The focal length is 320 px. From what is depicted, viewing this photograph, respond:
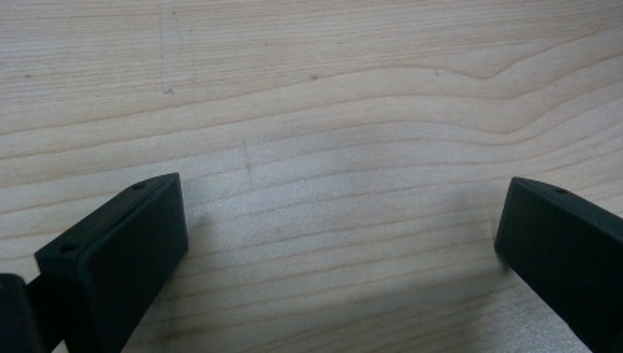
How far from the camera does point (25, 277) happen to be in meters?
0.095

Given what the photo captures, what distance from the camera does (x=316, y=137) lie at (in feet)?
0.376

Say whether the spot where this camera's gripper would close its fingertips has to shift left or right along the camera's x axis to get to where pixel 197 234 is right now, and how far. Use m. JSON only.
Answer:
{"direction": "left", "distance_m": 0.046}

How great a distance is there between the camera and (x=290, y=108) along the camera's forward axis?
0.393 feet

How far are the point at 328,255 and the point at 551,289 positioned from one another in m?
0.056

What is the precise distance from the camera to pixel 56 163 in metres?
0.110

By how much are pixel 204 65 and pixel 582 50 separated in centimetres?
15.6

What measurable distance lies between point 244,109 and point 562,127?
118 mm

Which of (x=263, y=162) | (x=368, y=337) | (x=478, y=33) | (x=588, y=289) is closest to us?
(x=588, y=289)

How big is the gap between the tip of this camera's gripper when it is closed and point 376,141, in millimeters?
24

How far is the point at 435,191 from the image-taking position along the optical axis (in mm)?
106

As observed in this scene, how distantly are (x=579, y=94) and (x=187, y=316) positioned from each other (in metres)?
0.160

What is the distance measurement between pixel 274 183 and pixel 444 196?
0.187 ft

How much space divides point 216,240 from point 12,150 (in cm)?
8.2

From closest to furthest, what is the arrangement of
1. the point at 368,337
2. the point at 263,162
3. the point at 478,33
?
the point at 368,337
the point at 263,162
the point at 478,33

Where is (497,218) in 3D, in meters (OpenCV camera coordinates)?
(0.060, 0.013, 0.103)

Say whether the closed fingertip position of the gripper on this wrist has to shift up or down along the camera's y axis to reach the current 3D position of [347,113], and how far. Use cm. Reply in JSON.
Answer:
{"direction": "up", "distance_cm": 3.1}

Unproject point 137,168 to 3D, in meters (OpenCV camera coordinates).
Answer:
(-0.060, -0.003, 0.109)

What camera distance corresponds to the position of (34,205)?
0.104m

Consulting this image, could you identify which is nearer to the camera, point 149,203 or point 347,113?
point 149,203

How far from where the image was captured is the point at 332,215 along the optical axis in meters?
0.103

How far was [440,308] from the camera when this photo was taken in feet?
0.302

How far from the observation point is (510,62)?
12.9 cm

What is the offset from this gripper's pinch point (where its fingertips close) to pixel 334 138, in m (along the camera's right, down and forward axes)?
(-0.001, -0.021, 0.001)

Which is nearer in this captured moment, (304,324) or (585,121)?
(304,324)

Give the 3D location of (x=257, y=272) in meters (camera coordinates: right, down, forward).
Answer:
(-0.016, 0.029, 0.096)

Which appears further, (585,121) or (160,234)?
(585,121)
